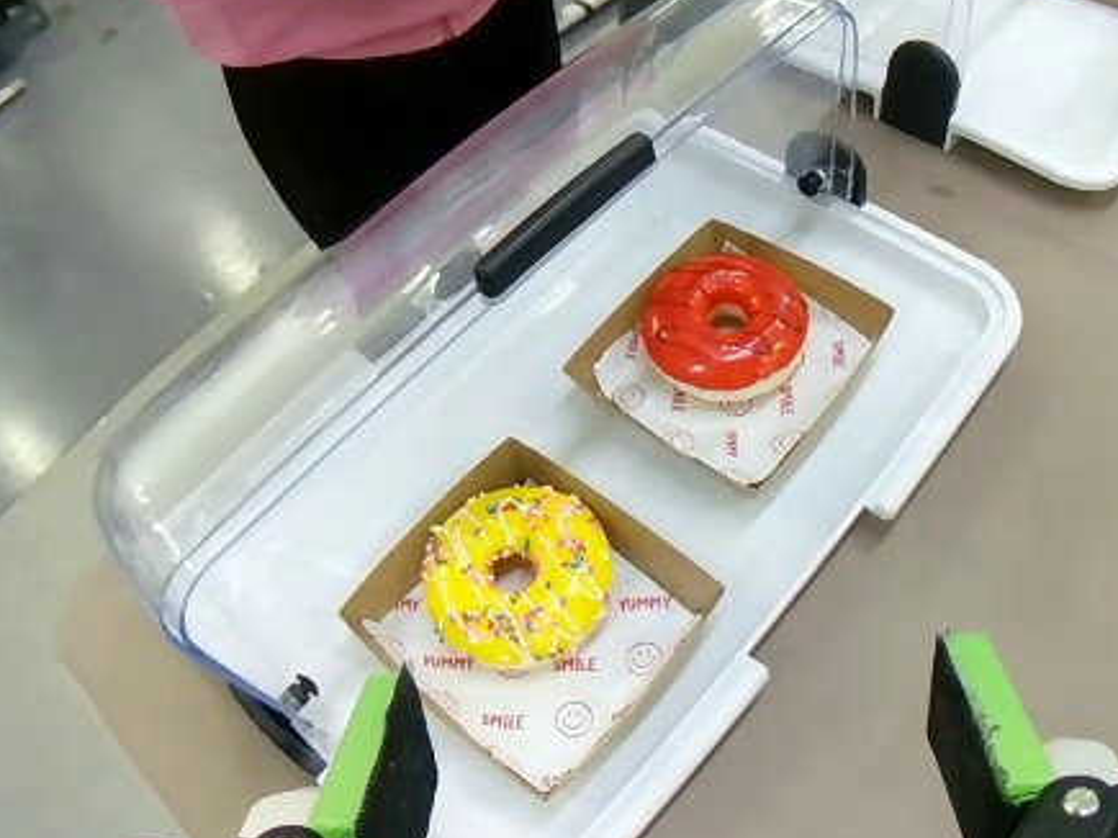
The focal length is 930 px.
Operator: What width must the gripper clear to close on the red-iced donut at (723,322)?
A) 91 millimeters B) 56 millimeters
Robot: A
Operator: What width must the gripper clear to close on the yellow donut at (535,528)?
A) 131 millimeters B) 91 millimeters
Robot: B
Operator: Which sits further from the lens, the yellow donut at (535,528) or the red-iced donut at (723,322)?
A) the yellow donut B) the red-iced donut
Robot: B
